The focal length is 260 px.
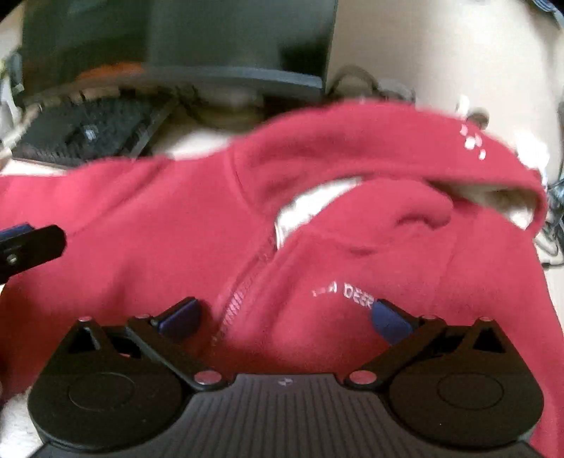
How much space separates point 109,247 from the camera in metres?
0.17

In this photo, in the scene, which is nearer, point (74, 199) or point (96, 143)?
point (74, 199)

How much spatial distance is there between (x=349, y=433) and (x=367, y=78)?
1.357 ft

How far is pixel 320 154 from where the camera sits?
0.696 feet

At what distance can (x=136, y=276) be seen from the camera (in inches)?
6.38

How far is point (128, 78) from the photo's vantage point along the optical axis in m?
0.24

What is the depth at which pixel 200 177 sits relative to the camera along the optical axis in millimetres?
206

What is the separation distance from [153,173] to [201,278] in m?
0.12

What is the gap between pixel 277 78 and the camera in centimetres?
20.5

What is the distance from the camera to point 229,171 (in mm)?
207

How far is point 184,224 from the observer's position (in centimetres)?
18.6

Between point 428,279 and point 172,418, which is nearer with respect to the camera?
point 172,418

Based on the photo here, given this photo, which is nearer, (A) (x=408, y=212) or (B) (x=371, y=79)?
(A) (x=408, y=212)

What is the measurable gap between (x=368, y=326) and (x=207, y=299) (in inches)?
3.83

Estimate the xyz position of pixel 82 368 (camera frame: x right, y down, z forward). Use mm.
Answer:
(-55, 33, 48)

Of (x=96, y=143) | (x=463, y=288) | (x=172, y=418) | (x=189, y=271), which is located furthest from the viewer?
(x=96, y=143)

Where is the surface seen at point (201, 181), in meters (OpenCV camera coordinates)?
(-0.072, -0.051, 0.205)

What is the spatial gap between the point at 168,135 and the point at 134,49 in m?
0.14

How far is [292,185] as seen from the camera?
208 mm

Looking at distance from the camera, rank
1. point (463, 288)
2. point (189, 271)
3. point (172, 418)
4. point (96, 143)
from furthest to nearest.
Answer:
point (96, 143)
point (189, 271)
point (463, 288)
point (172, 418)

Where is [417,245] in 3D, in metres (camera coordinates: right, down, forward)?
(0.083, 0.001, 0.155)

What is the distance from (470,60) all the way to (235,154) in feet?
1.18

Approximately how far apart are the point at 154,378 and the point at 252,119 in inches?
15.02
